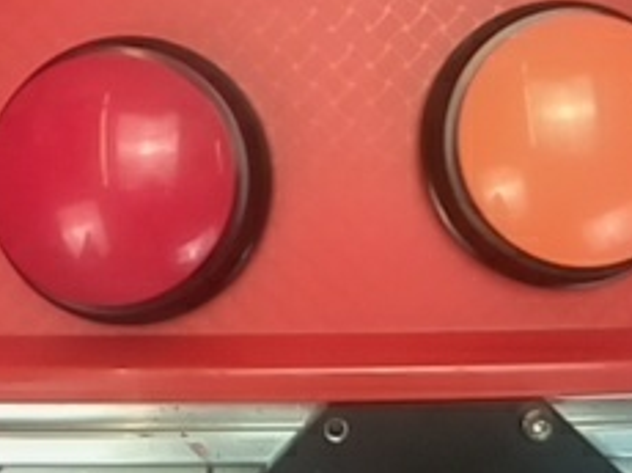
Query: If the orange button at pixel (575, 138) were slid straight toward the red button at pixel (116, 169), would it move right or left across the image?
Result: left
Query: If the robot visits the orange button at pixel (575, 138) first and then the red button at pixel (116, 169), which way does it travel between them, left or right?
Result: left
